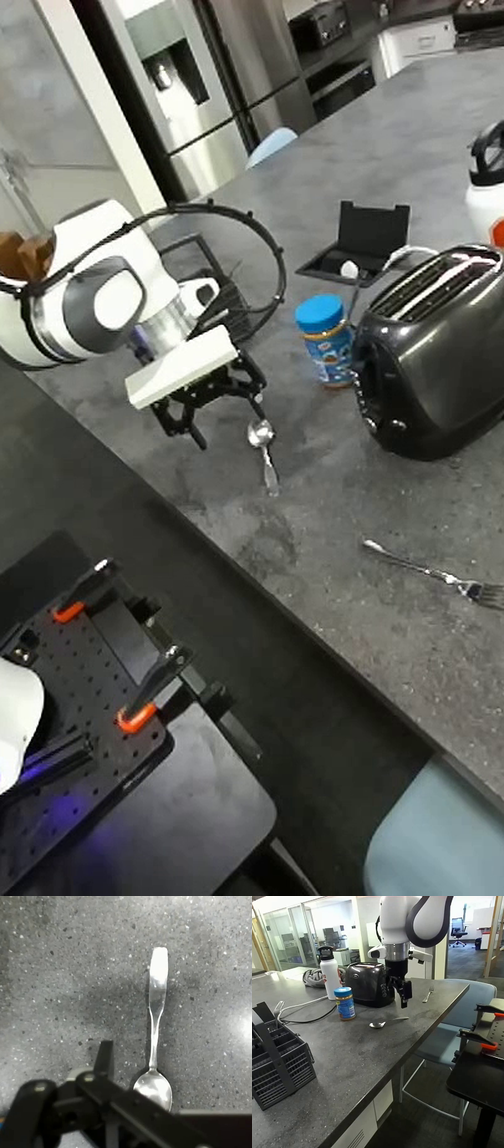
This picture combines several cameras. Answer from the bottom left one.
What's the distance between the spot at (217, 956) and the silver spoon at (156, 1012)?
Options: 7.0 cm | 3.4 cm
7.0 cm
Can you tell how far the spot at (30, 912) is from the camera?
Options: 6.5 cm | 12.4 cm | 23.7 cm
23.7 cm
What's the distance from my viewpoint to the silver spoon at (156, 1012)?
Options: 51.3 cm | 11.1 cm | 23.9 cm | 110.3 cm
23.9 cm
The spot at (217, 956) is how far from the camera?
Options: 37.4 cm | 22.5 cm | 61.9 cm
22.5 cm
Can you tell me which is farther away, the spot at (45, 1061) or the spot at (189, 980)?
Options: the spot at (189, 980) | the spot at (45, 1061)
the spot at (45, 1061)
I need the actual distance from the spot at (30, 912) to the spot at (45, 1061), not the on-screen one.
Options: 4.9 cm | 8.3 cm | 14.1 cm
14.1 cm
